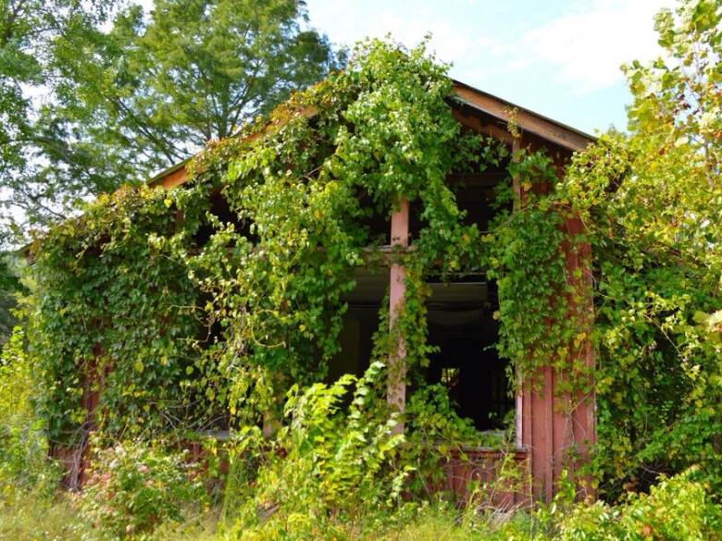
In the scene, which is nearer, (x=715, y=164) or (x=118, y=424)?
(x=715, y=164)

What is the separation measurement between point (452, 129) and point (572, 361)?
9.06 ft

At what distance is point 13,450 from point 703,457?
23.2ft

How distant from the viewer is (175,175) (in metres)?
7.22

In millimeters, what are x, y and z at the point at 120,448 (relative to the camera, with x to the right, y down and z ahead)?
(-2036, 1507, 5158)

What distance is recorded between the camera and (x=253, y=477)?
21.0 ft

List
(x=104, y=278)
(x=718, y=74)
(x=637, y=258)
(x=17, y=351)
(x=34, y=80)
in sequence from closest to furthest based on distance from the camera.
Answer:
(x=718, y=74) < (x=637, y=258) < (x=104, y=278) < (x=17, y=351) < (x=34, y=80)

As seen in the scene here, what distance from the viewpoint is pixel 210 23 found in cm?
2056

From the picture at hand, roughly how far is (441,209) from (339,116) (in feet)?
5.86

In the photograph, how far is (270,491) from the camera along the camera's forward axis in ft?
12.7

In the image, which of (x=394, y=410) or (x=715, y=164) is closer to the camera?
(x=715, y=164)

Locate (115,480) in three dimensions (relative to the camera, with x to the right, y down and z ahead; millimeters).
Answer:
(-1945, 1663, 4817)

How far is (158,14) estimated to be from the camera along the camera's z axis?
20.7 meters

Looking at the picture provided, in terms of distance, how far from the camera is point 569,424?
6085 millimetres

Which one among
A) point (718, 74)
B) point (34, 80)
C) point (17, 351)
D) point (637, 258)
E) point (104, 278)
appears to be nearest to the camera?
point (718, 74)

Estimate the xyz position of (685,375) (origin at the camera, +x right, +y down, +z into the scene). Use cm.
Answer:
(329, 107, 610)

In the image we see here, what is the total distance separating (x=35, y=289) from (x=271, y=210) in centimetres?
375

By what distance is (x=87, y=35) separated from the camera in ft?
51.7

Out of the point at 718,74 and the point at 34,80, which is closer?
the point at 718,74

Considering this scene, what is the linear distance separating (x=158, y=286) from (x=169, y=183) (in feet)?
4.05

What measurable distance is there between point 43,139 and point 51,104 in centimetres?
126

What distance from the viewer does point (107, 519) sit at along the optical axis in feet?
15.4

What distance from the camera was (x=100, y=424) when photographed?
23.0 feet
